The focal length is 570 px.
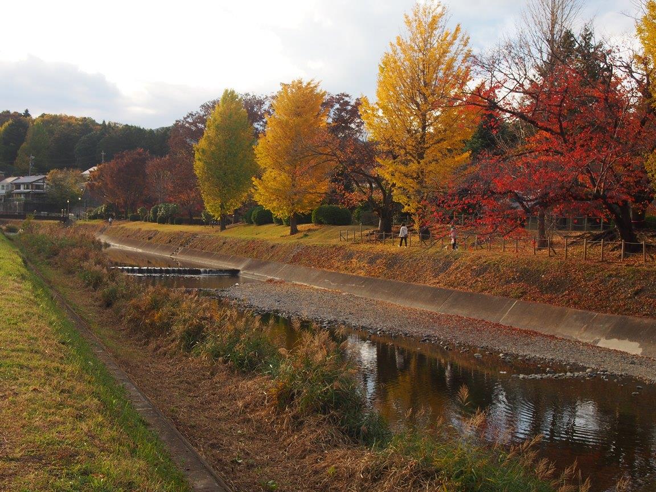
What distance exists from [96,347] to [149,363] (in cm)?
115

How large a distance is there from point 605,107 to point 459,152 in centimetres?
1138

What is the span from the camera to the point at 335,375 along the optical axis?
9273mm

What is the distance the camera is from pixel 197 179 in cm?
6738

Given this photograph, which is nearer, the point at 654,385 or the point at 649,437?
the point at 649,437

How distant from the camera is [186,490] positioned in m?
5.97

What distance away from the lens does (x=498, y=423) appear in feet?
36.0

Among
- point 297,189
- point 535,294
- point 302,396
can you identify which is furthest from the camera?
point 297,189

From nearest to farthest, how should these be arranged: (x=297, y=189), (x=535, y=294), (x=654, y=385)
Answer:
(x=654, y=385) < (x=535, y=294) < (x=297, y=189)

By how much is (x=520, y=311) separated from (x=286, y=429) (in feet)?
45.8

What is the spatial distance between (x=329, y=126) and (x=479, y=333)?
105ft

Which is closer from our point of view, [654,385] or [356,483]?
[356,483]

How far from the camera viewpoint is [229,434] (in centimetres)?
876

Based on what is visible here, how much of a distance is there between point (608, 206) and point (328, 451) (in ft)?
50.4

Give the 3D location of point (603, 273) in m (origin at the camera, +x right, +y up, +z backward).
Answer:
(9.38, -0.94, -19.44)

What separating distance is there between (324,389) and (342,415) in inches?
18.9

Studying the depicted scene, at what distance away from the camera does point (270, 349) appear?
12.5 meters

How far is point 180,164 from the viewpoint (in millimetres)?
69688

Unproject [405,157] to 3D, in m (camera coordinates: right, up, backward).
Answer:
(4.06, 4.63, -29.83)

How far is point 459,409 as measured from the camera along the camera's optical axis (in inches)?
462

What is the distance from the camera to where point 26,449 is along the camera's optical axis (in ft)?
18.5

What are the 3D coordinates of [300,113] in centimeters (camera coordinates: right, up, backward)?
(-204, 1002, -4303)

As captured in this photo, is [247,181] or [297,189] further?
[247,181]
